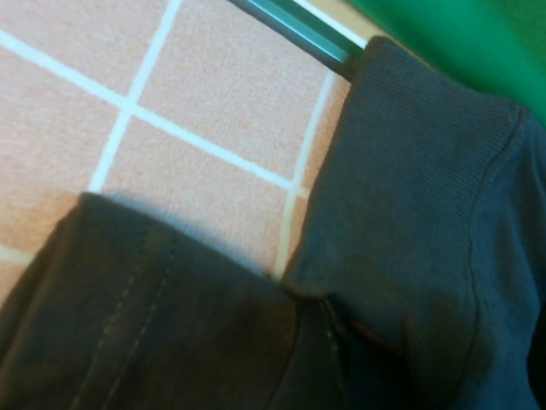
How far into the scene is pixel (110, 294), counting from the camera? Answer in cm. 10 cm.
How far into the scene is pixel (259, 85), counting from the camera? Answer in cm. 14 cm.
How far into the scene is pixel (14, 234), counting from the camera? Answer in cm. 10 cm.
